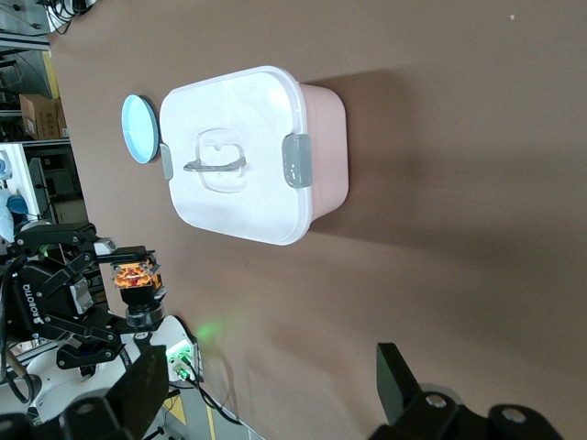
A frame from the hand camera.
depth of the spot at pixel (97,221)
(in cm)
144.5 cm
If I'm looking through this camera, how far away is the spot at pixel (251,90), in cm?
46.0 cm
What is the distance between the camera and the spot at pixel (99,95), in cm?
114.4 cm
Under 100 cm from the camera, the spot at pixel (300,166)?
Yes
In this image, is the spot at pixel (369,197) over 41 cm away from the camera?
Yes
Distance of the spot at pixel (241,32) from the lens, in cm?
65.9 cm
